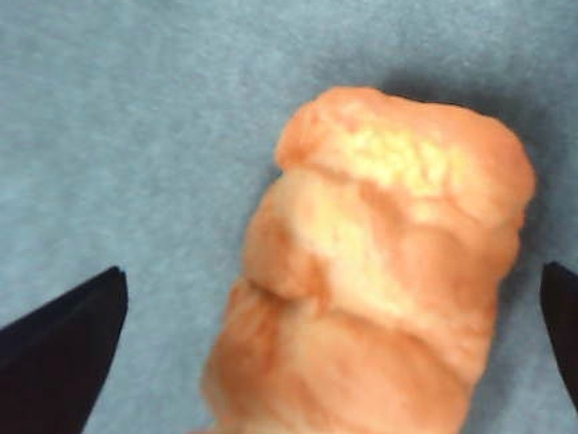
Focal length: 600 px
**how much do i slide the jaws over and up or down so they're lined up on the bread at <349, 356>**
Right: 0.002m / down: 0.006m

